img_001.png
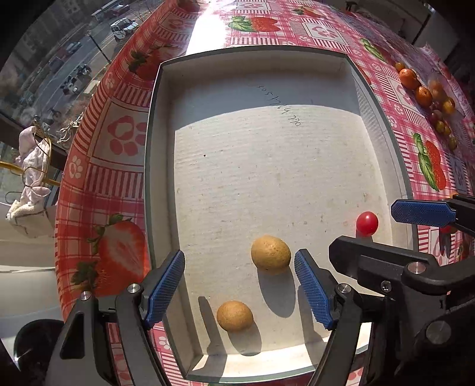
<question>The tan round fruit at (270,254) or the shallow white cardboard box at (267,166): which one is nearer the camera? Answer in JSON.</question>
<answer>{"answer": "tan round fruit"}</answer>
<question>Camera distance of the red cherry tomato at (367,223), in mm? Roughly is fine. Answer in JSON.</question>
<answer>{"answer_mm": 116}</answer>
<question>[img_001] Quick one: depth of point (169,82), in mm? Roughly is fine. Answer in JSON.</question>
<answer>{"answer_mm": 151}</answer>
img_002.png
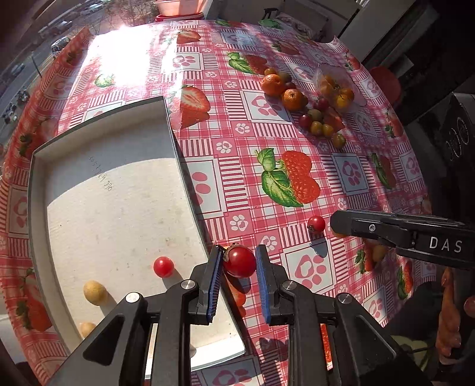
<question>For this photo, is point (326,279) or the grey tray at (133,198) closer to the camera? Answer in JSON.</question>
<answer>{"answer": "grey tray at (133,198)"}</answer>
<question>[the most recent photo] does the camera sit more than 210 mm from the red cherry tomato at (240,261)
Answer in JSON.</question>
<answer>{"answer": false}</answer>
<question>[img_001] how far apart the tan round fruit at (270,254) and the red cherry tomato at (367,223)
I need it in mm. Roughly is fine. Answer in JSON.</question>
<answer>{"answer_mm": 81}</answer>
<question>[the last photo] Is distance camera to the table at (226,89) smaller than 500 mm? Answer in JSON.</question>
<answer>{"answer": true}</answer>
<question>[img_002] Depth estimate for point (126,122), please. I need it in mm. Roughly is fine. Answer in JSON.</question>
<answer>{"answer_mm": 175}</answer>
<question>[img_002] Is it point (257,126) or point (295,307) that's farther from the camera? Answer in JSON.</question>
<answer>{"answer": "point (257,126)"}</answer>
